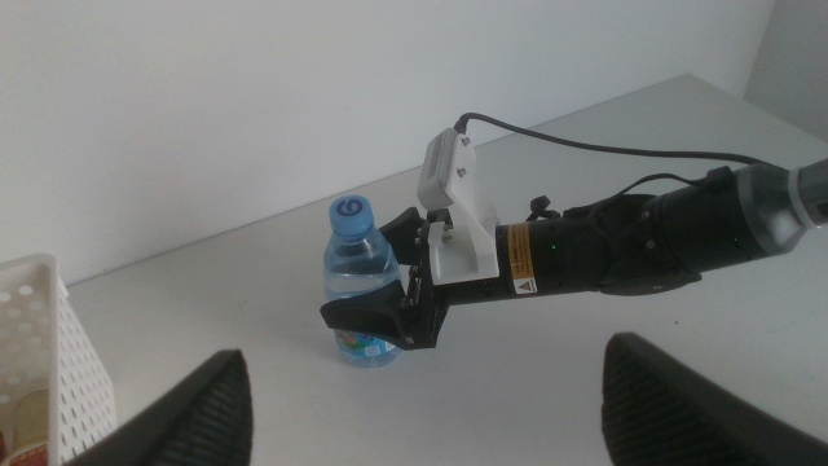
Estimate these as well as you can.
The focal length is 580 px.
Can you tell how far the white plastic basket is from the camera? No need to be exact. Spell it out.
Nineteen inches
